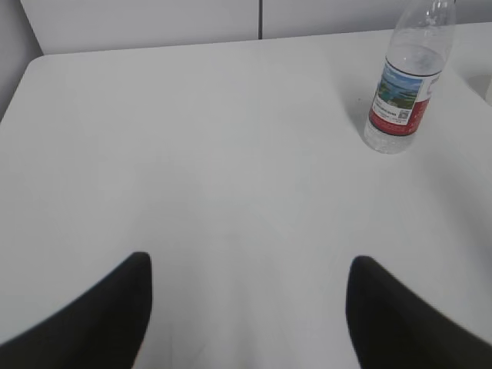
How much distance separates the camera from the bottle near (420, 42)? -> 39.5 cm
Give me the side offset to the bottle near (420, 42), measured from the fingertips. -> right 17.5 cm
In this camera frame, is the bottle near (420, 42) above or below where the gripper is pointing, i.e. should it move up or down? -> up
